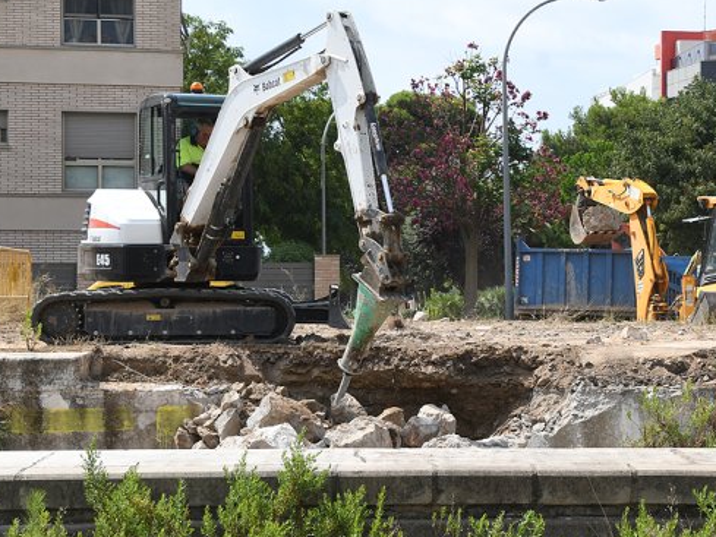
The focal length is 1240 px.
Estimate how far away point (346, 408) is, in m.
11.867
